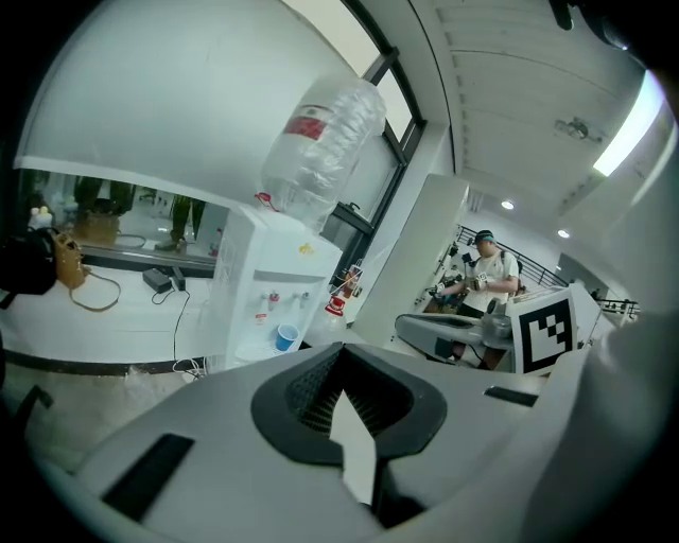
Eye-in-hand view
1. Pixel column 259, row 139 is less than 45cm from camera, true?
No.
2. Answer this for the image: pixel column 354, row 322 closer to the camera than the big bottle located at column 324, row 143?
No.
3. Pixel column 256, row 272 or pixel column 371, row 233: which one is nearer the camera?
Going with pixel column 256, row 272.
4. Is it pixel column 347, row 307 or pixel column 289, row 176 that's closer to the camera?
The closer one is pixel column 289, row 176.
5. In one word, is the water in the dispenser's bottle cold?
Unknown
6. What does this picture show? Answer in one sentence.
It shows a wide-angle indoor view over a gripper, with a water dispenser ahead and a person standing in the background.
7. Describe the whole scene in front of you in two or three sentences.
A white water dispenser with a large clear bottle on top stands by a wall and windows, with a blue cup on its tray. To the left, bags and a black adapter with a cable rest on a white ledge. In the background on the right, a person in a light top and a cap stands near a panel with a black-and-white square marker.
